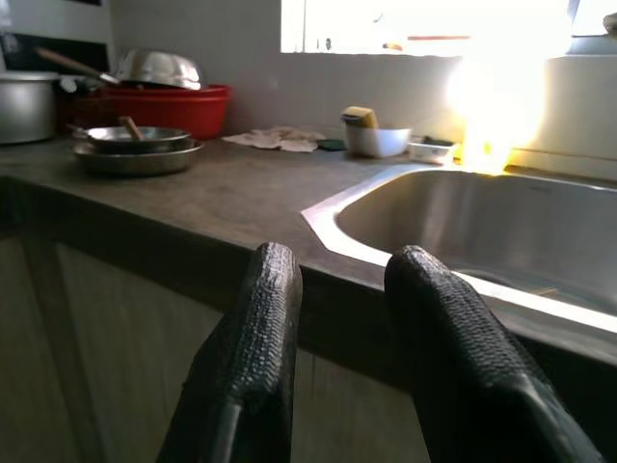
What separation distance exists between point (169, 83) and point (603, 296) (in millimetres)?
889

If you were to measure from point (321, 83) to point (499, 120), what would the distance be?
390 millimetres

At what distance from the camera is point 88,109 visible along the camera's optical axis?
0.918 metres

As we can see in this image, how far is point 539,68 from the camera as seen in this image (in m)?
0.663

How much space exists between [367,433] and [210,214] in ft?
0.853

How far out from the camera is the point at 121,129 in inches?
25.51

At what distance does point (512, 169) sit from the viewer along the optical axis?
2.305 ft

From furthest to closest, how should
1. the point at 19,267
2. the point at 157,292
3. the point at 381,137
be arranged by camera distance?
the point at 381,137, the point at 19,267, the point at 157,292

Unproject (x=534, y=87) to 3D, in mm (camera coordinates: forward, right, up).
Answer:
(673, 393, 240)

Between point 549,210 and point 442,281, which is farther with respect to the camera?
point 549,210

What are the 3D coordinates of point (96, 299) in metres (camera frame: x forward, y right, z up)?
(0.555, -0.298, -0.104)

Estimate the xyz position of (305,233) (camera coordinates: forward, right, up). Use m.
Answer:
(0.373, -0.002, -0.007)

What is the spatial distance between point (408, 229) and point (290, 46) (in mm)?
543

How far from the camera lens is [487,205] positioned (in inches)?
27.31

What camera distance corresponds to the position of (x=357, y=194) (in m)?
0.505

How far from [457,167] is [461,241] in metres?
0.135

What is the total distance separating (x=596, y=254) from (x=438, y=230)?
244 millimetres

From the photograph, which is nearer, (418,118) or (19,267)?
(19,267)

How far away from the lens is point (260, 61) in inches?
37.09

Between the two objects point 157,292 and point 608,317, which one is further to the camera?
point 157,292

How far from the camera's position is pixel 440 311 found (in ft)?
0.231

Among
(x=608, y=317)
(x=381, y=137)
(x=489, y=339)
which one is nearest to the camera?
(x=489, y=339)

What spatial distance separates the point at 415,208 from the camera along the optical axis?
2.187ft
